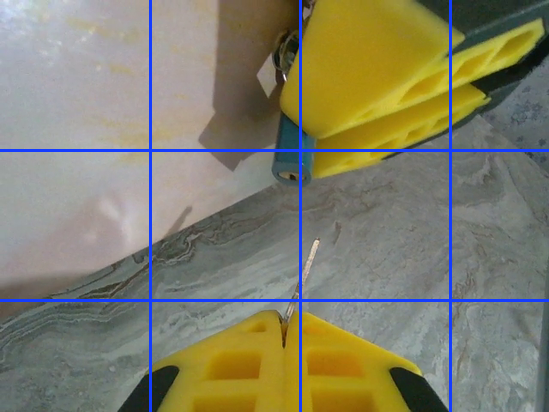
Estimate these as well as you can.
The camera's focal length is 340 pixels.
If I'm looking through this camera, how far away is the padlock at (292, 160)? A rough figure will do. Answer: 3 inches
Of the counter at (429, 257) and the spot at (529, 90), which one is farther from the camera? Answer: the spot at (529, 90)
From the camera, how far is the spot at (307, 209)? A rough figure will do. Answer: 11 inches
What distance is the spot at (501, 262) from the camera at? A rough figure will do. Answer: 14 inches
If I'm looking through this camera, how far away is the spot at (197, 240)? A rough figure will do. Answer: 8 inches
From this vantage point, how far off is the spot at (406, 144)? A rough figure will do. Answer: 4 inches
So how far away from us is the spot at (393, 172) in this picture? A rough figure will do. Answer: 14 inches
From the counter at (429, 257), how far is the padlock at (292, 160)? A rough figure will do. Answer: 10 inches
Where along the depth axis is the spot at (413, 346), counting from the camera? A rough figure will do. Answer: 9 inches
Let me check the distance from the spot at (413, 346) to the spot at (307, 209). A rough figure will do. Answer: 5 inches
